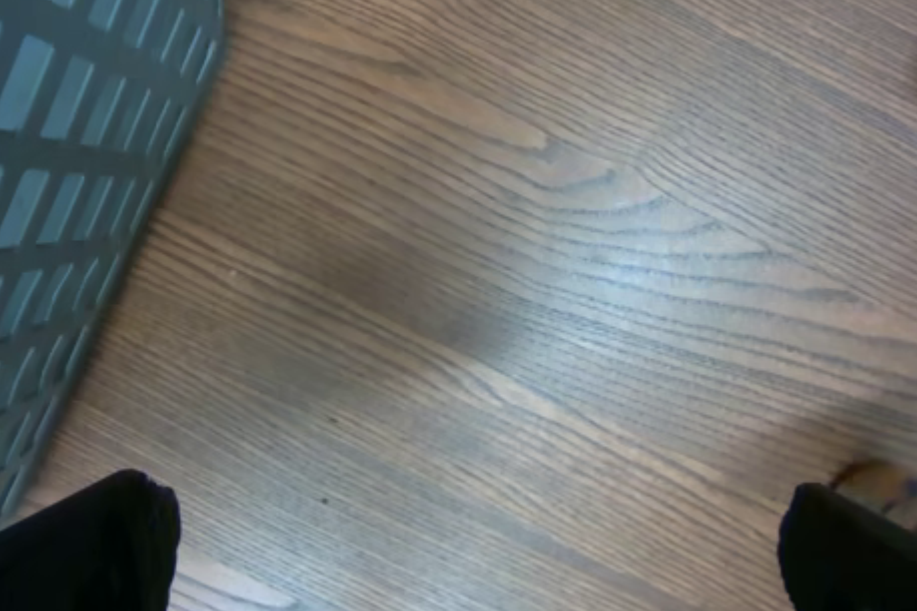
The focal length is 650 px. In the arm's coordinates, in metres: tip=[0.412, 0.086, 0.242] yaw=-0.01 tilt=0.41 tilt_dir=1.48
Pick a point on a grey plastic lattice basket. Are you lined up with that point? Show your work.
Grey plastic lattice basket: at (25, 31)
Going straight down, the gripper lands at: (451, 322)
Offset right in the picture ≈ -0.112 m
Offset up in the picture ≈ 0.094 m
Picture right, in the arm's axes = (cos(yaw), sin(yaw)) = (cos(-0.01), sin(-0.01)) = (1.000, -0.010)
Picture up, in the arm's axes = (-sin(yaw), cos(yaw)) = (0.010, 1.000)
Move = offset right × picture right + offset up × picture up = -0.112 × (1.000, -0.010) + 0.094 × (0.010, 1.000) = (-0.111, 0.095) m
Goal = tip + move = (0.412, 0.086) + (-0.111, 0.095) = (0.301, 0.181) m
Length of the move = √((-0.111)² + 0.095²) = 0.146 m
Lined up (within 0.02 m)? 0.146 ≥ 0.02, so no
